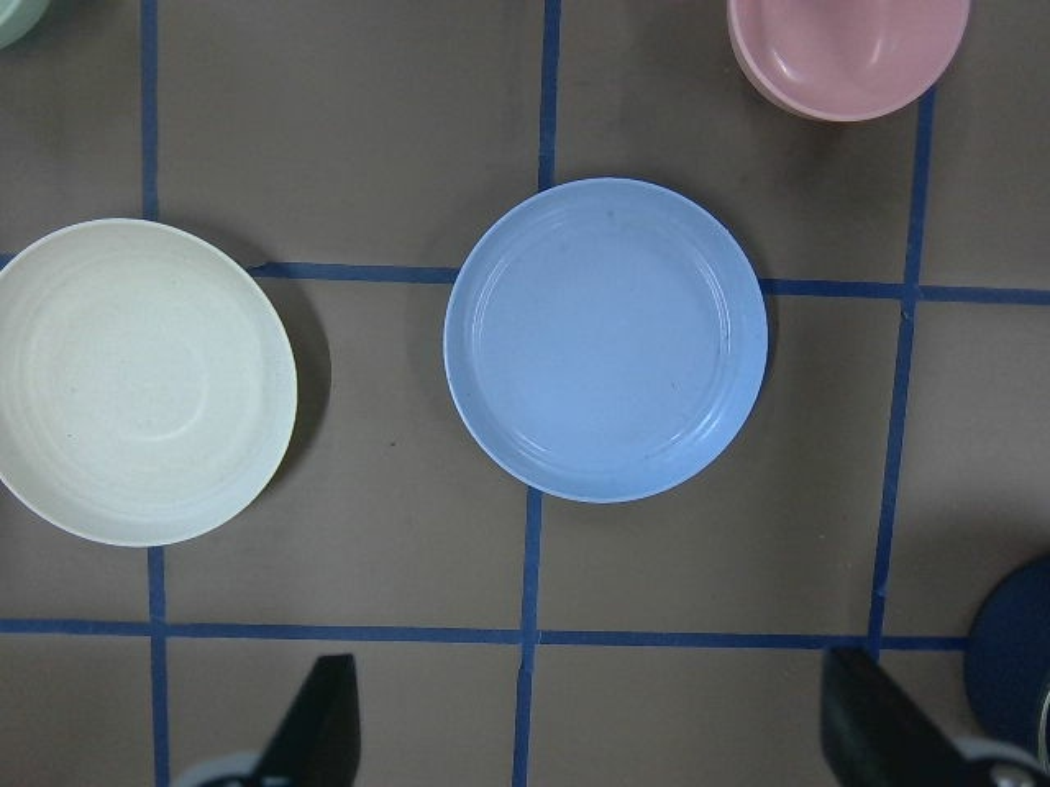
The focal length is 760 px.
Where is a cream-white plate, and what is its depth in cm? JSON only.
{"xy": [148, 368], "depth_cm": 48.2}
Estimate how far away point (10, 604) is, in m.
0.504
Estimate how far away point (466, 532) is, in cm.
51.0
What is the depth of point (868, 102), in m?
0.448
